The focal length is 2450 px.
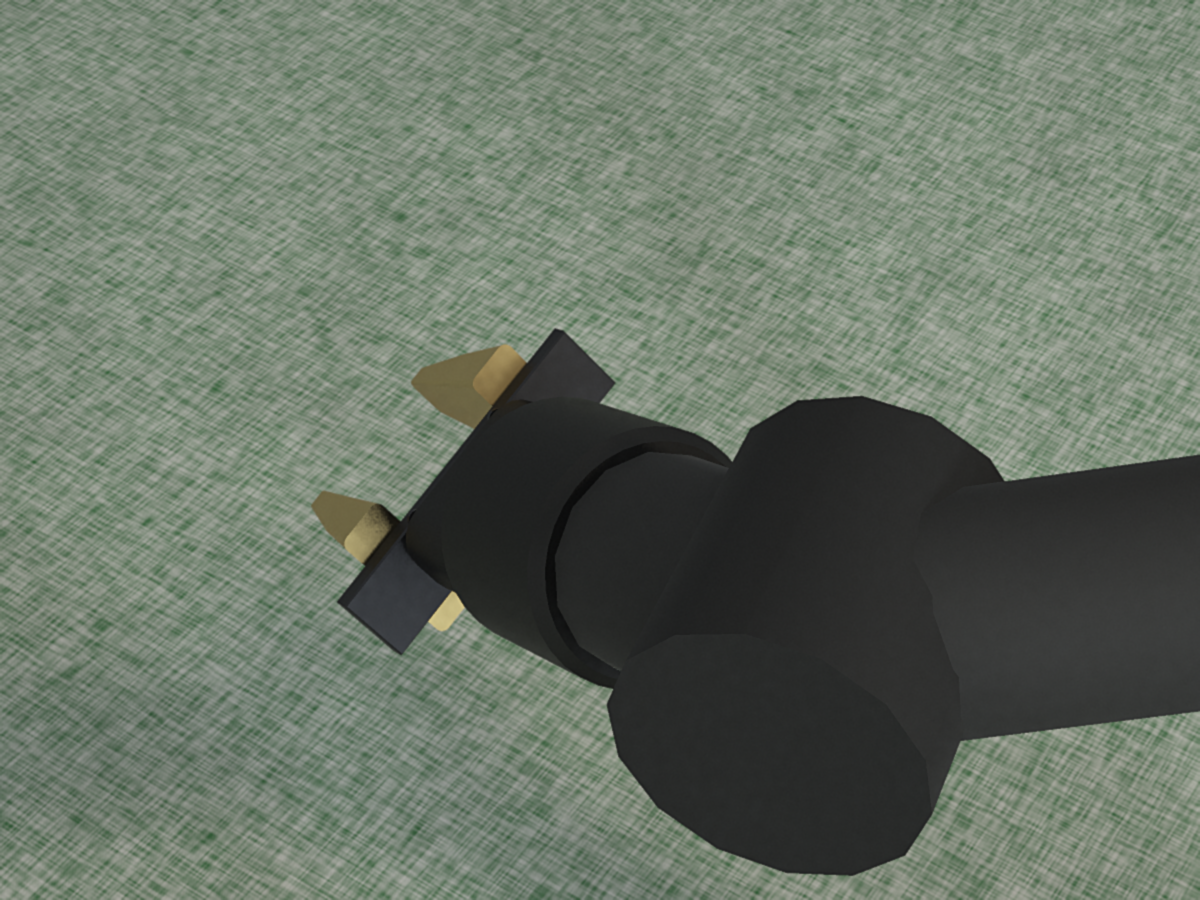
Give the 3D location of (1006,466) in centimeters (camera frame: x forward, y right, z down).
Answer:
(122.8, 20.3, 0.8)

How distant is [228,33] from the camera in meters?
1.479

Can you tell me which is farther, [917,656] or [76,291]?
[76,291]

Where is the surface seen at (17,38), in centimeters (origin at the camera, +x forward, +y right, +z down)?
(146.7, -34.8, -24.6)

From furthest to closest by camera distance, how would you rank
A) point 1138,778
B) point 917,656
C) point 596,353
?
point 596,353, point 1138,778, point 917,656

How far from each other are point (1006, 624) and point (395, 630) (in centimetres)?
20.7

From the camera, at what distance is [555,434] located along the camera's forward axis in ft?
1.893

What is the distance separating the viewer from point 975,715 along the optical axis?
0.490 m

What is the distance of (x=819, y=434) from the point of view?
1.674 feet

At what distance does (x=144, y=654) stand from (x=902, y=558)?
688mm

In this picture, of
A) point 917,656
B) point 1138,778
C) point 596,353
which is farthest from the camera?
point 596,353

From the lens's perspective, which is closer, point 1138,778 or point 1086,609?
point 1086,609

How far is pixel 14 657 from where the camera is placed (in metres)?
1.112

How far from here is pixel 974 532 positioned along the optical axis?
1.604ft

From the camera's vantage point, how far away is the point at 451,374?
668 mm

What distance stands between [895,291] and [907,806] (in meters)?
0.865

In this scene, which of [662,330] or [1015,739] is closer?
[1015,739]

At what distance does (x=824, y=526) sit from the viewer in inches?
19.19

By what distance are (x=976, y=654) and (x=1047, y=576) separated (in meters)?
0.021

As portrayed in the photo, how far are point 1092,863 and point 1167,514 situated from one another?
0.599 m

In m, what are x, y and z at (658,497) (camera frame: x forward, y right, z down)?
(0.539, 0.013, 0.010)

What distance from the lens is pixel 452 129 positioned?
4.647 ft

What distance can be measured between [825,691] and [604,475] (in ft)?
0.358
